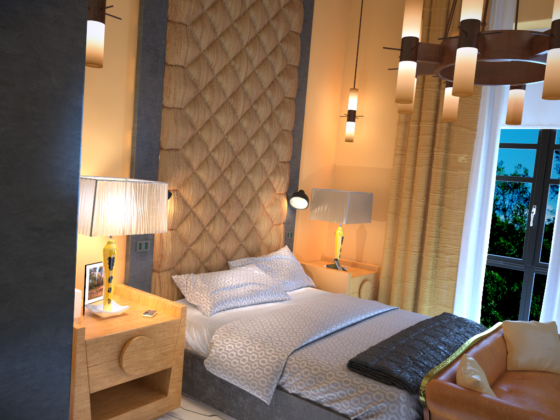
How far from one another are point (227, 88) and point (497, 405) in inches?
112

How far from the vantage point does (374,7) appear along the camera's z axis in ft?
16.6

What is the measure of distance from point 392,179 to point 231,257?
5.75ft

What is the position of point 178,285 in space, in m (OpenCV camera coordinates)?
(-0.75, 0.56, 3.58)

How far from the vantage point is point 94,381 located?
2.48m

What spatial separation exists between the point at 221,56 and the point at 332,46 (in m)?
1.75

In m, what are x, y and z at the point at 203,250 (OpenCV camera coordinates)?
(-0.60, 0.31, 3.81)

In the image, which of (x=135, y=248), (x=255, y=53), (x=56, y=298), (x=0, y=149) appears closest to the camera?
(x=0, y=149)

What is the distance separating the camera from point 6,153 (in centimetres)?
152

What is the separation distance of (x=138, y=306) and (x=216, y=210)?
1.10 meters

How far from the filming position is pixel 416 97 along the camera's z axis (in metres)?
4.55

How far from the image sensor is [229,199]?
13.2ft

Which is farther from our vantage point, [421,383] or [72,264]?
[421,383]

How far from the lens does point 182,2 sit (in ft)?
11.1

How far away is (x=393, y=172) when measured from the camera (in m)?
4.71

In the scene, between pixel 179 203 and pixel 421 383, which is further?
pixel 179 203

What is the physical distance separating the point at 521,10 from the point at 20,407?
4.57 m

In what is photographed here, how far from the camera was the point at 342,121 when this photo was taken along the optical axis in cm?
529

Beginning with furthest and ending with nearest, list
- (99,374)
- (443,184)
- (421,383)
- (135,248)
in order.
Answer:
1. (443,184)
2. (135,248)
3. (99,374)
4. (421,383)

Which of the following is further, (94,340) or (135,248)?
(135,248)

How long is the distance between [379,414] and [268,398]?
627mm

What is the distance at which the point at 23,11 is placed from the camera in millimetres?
1517

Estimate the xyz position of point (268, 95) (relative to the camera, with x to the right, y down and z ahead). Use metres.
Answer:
(-0.10, -1.00, 4.25)
